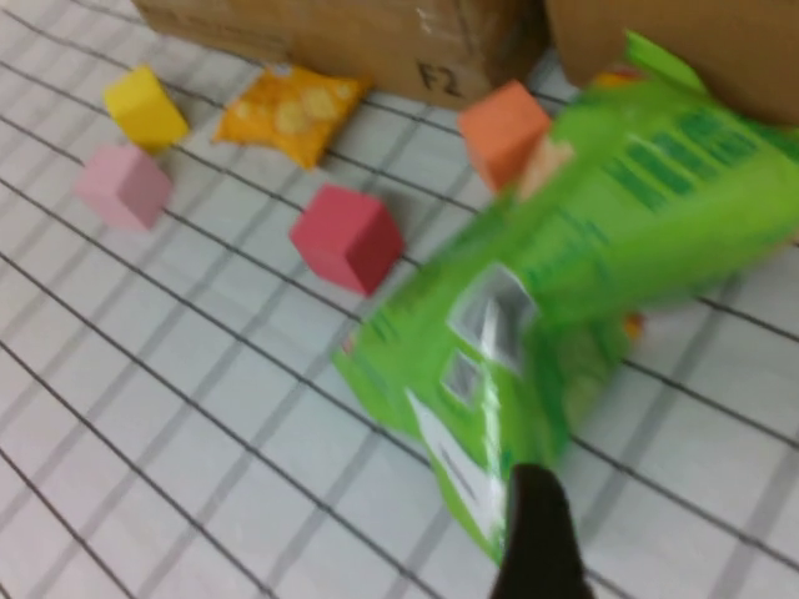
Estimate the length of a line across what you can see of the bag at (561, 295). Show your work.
Real size ≈ 16.1 cm
Endpoints: (426, 447), (728, 109)
Size in the image = √((728 - 426)² + (447 - 109)²) = 453 px
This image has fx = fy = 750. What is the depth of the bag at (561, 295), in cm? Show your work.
Distance from the camera = focal length · real size / size in the image = 750 · 16.1 / 453 = 26.7 cm
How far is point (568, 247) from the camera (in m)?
0.250
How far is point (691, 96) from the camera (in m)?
0.285
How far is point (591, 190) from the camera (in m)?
0.261
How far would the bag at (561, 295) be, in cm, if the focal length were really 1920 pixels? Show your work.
Distance from the camera = focal length · real size / size in the image = 1920 · 16.1 / 453 = 68.2 cm
